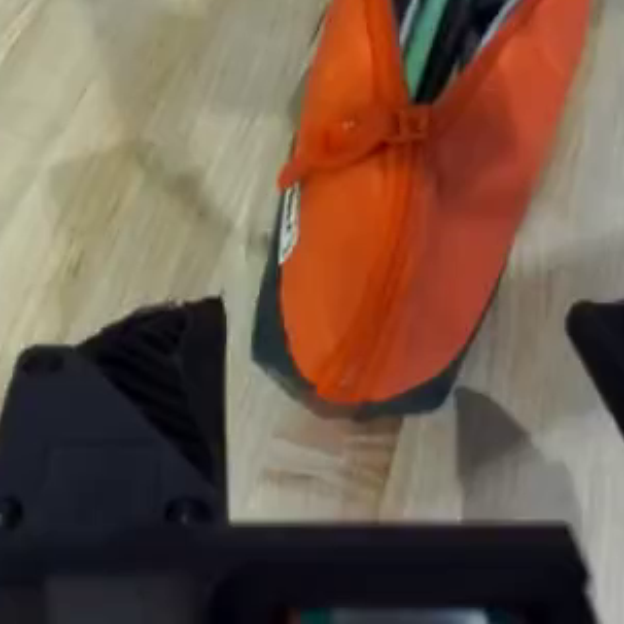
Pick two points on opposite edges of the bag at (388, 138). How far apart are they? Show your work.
True size ≈ 9.1 cm
Opposite edges: (304, 110), (534, 187)
Size in pixels = sqrt((534 - 304)^2 + (187 - 110)^2) = 243 px
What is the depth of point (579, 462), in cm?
28.4
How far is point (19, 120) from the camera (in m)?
0.35
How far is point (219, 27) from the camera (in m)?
0.38
